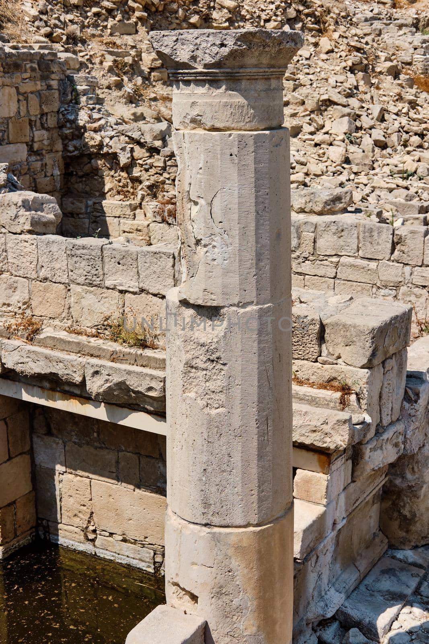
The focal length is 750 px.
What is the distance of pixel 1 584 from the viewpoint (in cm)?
656

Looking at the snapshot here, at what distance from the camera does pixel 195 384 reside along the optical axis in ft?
12.3

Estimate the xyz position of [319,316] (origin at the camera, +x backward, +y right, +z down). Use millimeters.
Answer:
(-5211, 734, -35)

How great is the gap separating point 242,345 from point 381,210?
7022 mm

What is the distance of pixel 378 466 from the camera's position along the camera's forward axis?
17.8 ft

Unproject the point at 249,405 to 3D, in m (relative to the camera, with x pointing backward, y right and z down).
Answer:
(-3.67, 0.17, 0.41)

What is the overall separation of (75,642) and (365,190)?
9294 millimetres

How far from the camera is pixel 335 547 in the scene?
5336 millimetres

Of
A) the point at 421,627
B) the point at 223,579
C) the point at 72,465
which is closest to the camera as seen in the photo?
the point at 223,579

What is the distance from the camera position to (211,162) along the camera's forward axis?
342cm

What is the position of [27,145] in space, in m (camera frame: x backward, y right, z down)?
(-11.98, -3.00, -2.83)

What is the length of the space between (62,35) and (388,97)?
7056 mm

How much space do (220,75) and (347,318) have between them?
228cm

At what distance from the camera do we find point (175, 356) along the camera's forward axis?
384cm

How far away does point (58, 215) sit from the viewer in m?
6.66

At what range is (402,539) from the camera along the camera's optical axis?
19.8 ft

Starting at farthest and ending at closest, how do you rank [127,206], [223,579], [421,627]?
[127,206] > [421,627] > [223,579]

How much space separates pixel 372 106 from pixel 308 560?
1236cm

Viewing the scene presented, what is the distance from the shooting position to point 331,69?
16203 millimetres

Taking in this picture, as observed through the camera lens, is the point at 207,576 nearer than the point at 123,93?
Yes

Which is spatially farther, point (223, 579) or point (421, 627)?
point (421, 627)

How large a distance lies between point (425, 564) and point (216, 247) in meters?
3.62

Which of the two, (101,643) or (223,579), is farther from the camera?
(101,643)
